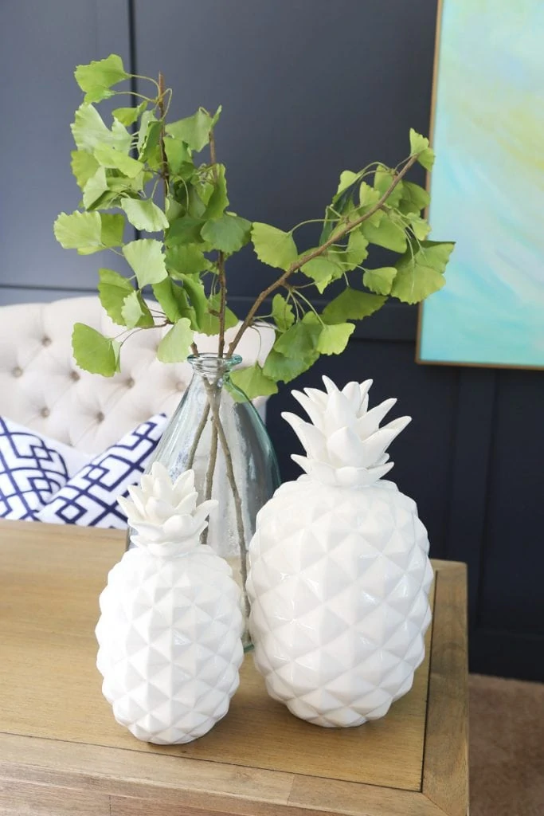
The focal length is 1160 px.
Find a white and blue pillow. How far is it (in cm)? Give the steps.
Position in the image: (106, 480)
Opposite edges: (52, 523), (166, 420)
Size in pixels = sqrt((166 - 52)**2 + (523 - 420)**2) = 154 px
Actual size ~ 22.9 cm
Distance = focal length * actual size / size in pixels = 1160 * 22.9 / 154 = 172.5 cm
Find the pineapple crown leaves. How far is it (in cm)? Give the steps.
Position in the image: (343, 434)
Opposite edges: (304, 390), (381, 476)
Size in pixels = sqrt((381 - 304)**2 + (476 - 390)**2) = 115 px
Actual size ~ 10.2 cm
Distance = focal length * actual size / size in pixels = 1160 * 10.2 / 115 = 102.9 cm
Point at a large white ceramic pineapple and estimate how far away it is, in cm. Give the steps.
Position in the image: (340, 568)
Opposite edges: (335, 724), (347, 384)
Size in pixels = sqrt((347 - 335)**2 + (724 - 384)**2) = 340 px
Actual size ~ 29.7 cm
Distance = focal length * actual size / size in pixels = 1160 * 29.7 / 340 = 101.3 cm
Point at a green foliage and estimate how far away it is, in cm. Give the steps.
Position in the image: (213, 234)
Opposite edges: (80, 189), (436, 290)
Size in pixels = sqrt((436 - 80)**2 + (290 - 189)**2) = 370 px
Actual size ~ 33.4 cm
Distance = focal length * actual size / size in pixels = 1160 * 33.4 / 370 = 104.7 cm
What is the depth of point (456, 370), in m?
2.160
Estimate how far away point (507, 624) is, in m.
2.253
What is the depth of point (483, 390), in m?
2.144
